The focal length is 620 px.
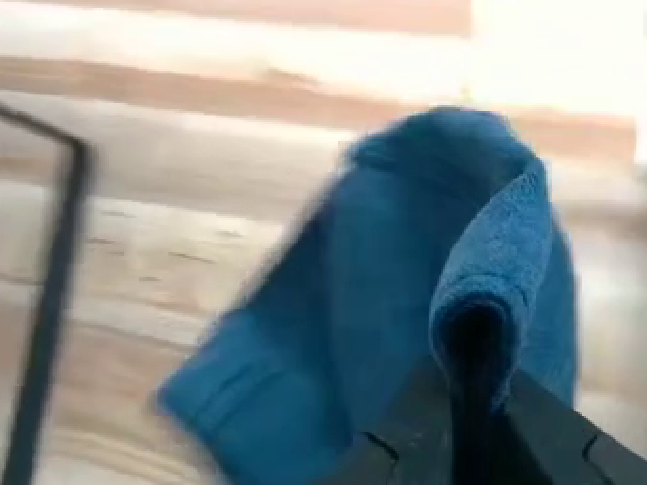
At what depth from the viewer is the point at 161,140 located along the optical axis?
30.3 cm

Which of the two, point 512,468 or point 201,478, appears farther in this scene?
point 201,478

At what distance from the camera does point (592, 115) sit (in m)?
0.242

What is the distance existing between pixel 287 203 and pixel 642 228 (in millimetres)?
148

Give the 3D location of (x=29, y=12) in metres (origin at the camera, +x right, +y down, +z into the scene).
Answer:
(-0.146, -0.115, 0.338)

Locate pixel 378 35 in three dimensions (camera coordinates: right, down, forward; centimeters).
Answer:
(2.5, -9.1, 27.7)

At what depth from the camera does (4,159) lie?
327 millimetres

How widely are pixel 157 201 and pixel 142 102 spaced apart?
5.0 centimetres

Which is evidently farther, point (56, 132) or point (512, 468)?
point (56, 132)

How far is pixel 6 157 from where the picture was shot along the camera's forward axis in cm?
32.7

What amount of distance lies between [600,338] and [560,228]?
46 millimetres

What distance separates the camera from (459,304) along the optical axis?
8.9 centimetres

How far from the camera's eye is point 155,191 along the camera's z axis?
0.982 ft

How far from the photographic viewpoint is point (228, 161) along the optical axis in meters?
0.291

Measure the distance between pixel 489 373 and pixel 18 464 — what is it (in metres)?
0.274

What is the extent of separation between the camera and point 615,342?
0.732 feet

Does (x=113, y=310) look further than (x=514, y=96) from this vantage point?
Yes
